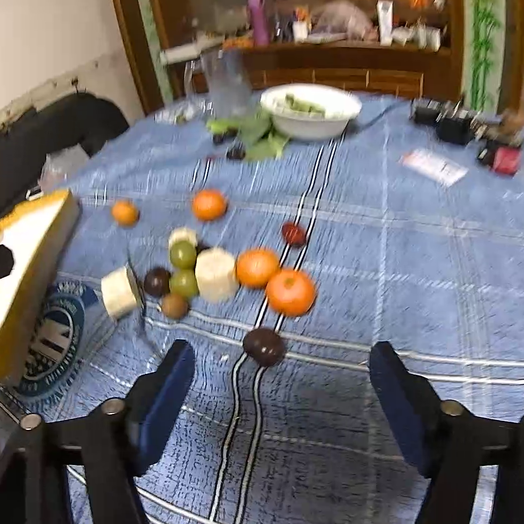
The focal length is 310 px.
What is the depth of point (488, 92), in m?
0.889
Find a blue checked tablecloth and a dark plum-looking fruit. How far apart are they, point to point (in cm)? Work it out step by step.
Blue checked tablecloth: at (459, 278), depth ≈ 23.0 cm
Dark plum-looking fruit: at (264, 347), depth ≈ 19.7 cm
Offset across the image ≈ 16.9 cm
Depth offset = 23.0 - 19.7 = 3.3 cm
Distance = √(offset across the image² + depth offset²) = √(16.9² + 3.3²) = 17.2 cm
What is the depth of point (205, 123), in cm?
55.2
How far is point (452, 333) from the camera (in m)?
0.197
